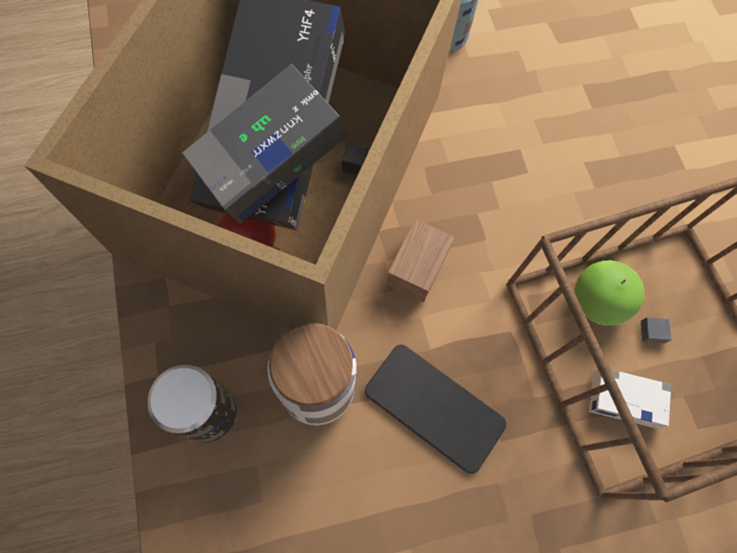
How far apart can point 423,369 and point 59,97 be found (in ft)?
4.558

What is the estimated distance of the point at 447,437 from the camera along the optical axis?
2.197 ft

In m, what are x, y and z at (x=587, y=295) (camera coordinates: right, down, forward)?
(0.260, 0.022, 0.688)

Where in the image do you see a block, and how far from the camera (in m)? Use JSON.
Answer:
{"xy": [354, 158], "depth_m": 0.767}

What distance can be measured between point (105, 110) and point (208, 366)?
0.306 metres

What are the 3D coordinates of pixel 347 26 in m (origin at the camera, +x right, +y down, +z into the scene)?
(-0.027, -0.332, 0.770)

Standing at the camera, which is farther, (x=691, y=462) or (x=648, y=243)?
(x=648, y=243)

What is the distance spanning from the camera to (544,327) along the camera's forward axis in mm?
729

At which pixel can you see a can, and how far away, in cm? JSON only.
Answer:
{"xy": [192, 404], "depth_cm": 56.1}

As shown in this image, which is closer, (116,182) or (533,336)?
(116,182)

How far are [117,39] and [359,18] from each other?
0.306 metres

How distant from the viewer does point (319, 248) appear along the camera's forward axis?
751 mm

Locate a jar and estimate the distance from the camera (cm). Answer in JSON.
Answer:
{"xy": [313, 373], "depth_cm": 55.2}

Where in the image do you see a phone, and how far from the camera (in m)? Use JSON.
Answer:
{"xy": [436, 408], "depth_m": 0.680}

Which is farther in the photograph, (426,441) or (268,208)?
(426,441)

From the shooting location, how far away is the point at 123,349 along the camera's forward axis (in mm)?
699

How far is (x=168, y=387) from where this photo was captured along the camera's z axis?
1.854ft

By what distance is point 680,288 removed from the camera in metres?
0.754

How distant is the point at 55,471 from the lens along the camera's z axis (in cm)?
124.2

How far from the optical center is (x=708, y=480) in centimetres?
53.1

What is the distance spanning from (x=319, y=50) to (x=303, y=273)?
0.872 feet
